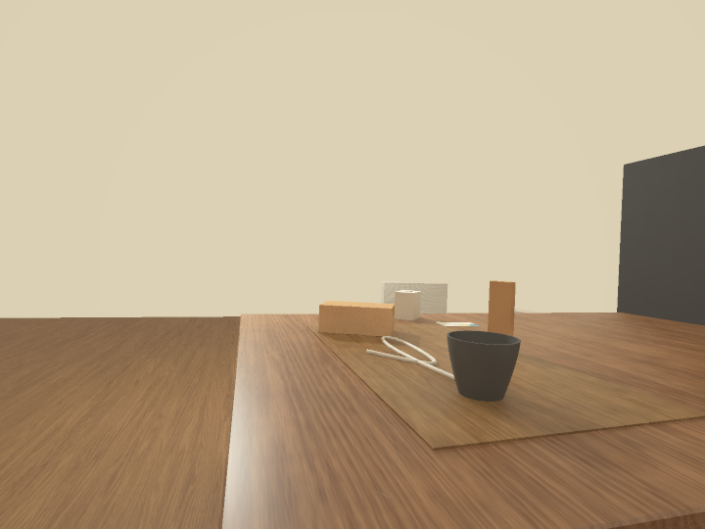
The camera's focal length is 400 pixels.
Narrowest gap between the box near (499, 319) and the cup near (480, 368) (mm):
189 mm
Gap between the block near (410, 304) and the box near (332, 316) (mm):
155 mm
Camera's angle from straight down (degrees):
89 deg
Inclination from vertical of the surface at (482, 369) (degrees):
13 deg
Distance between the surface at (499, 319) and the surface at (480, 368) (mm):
266 mm
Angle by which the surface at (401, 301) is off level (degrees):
90 deg
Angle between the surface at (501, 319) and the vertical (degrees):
0 deg
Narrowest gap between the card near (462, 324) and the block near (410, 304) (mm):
52 mm
